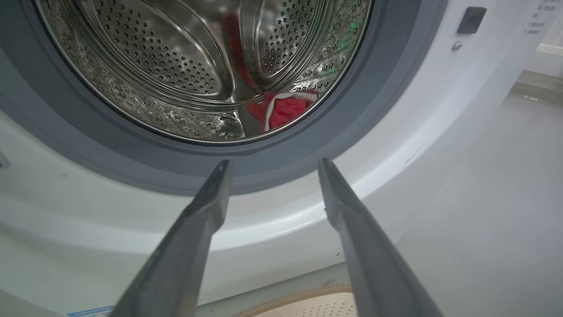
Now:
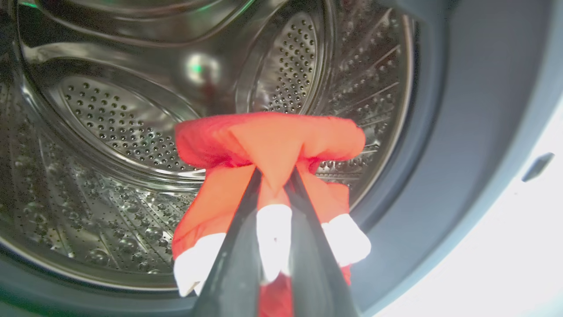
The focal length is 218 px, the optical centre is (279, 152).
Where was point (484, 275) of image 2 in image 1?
[431, 139]
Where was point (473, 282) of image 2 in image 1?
[422, 146]
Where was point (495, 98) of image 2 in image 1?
out of view
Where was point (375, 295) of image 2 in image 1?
[331, 141]
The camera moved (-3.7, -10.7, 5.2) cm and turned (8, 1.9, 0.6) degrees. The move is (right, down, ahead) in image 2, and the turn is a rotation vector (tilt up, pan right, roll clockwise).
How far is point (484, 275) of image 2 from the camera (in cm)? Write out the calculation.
In image 1: (431, 139)
Lens distortion: too large to triangulate
Estimated depth ≈ 21.1 cm
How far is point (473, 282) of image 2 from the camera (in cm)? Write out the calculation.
In image 1: (422, 146)
Lens distortion: too large to triangulate
Estimated depth ≈ 21.5 cm
